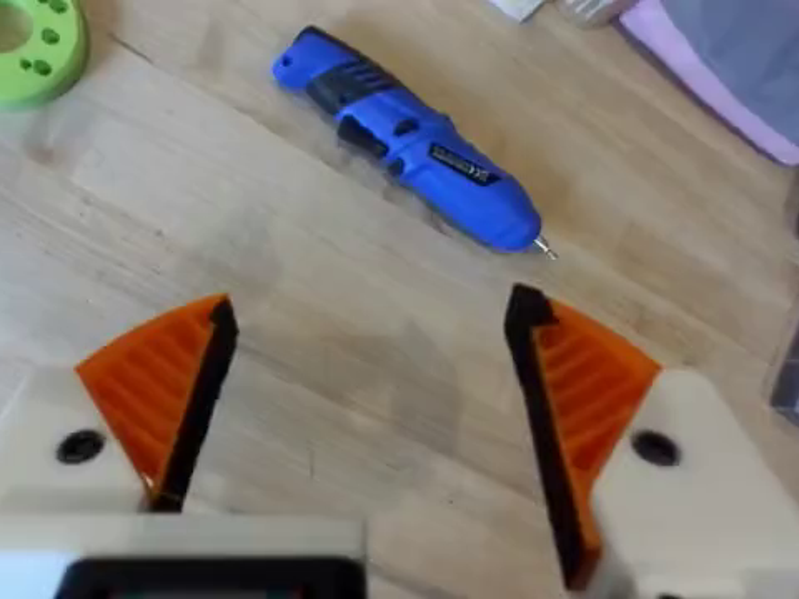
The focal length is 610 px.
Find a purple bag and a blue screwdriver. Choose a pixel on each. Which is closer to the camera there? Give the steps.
Purple bag: pixel (771, 67), depth ≈ 46.0 cm
Blue screwdriver: pixel (406, 140), depth ≈ 39.4 cm
Comparison: 39.4 < 46.0
Answer: blue screwdriver
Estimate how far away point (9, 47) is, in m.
0.36
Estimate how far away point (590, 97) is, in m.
0.48
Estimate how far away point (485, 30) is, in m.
0.46
